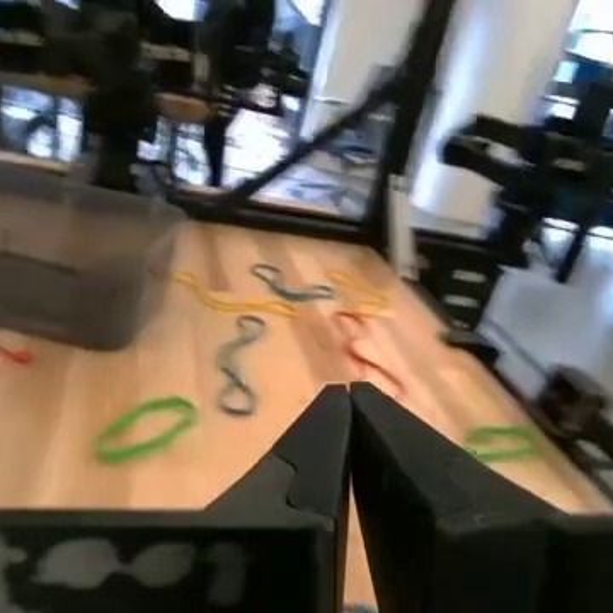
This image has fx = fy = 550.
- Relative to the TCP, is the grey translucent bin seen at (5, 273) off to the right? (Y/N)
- N
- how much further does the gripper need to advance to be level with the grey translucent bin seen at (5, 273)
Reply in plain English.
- In the gripper's forward direction, the gap from the tips to the grey translucent bin seen at (5, 273) measures 274 millimeters.
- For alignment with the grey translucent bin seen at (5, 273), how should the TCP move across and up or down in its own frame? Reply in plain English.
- Aligning the claw with the grey translucent bin seen at (5, 273) in the gripper's own frame takes 220 millimeters left and 50 millimeters down.
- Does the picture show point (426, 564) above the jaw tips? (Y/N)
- N.
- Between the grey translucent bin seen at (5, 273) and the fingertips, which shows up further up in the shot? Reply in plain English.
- In the shot, the grey translucent bin seen at (5, 273) appears further up.
